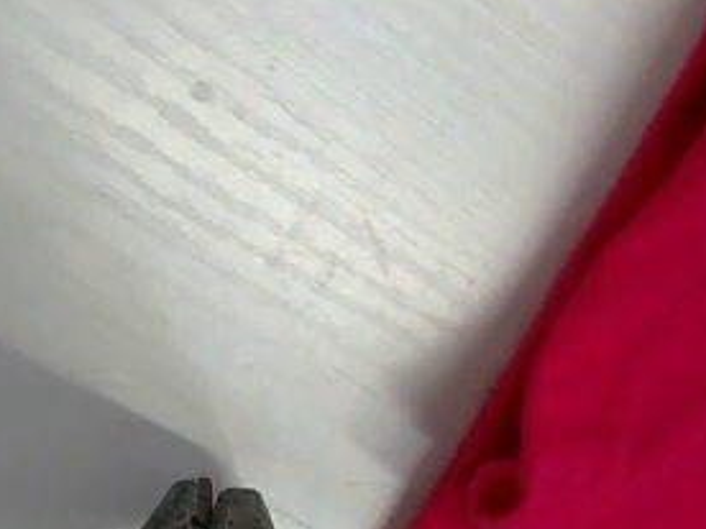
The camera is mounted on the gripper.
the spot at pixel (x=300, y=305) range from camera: 149 mm
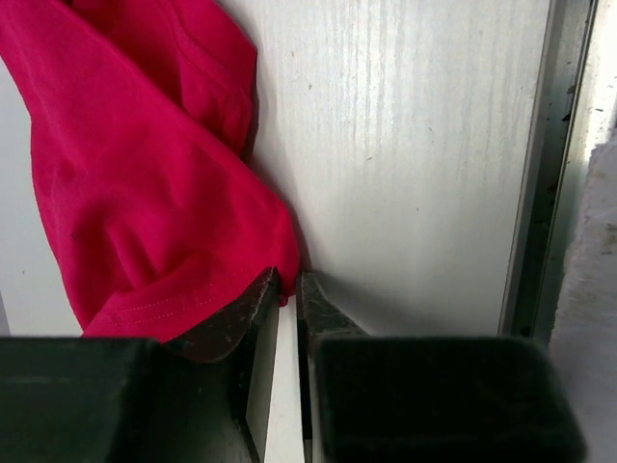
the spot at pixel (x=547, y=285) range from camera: 99 mm
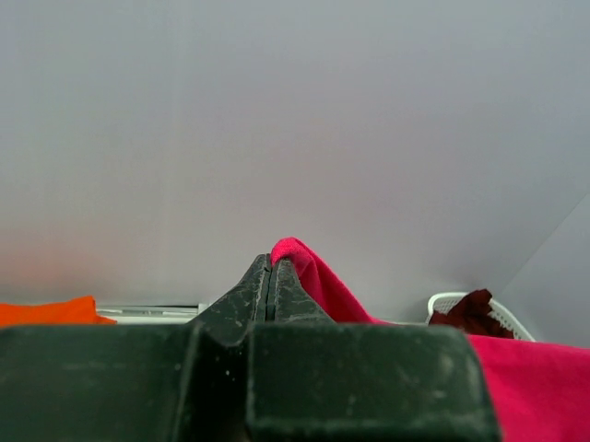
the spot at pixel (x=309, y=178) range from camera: 619 mm
